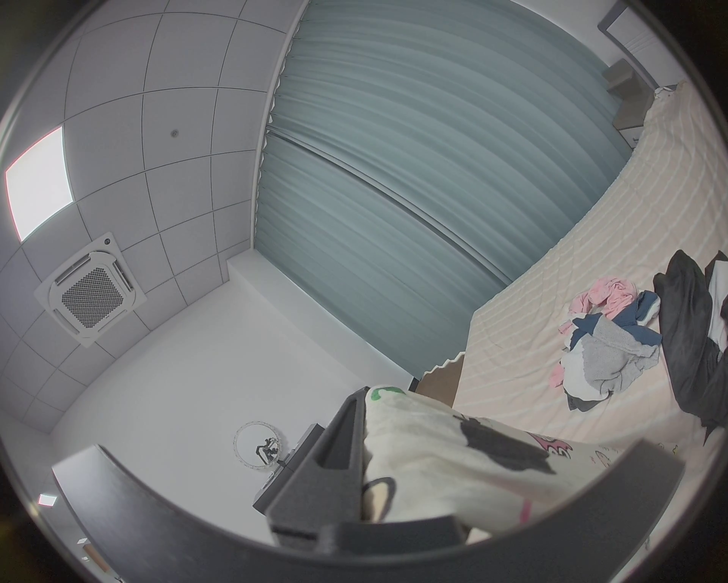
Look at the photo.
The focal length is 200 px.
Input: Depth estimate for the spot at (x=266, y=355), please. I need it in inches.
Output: ~85.4 inches.
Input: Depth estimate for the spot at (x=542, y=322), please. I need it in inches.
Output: ~24.4 inches.
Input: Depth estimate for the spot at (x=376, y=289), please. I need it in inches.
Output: ~75.7 inches.
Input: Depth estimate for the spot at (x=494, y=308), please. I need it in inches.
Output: ~41.9 inches.
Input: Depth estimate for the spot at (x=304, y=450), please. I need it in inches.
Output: ~56.1 inches.
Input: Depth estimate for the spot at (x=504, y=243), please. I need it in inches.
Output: ~44.8 inches.
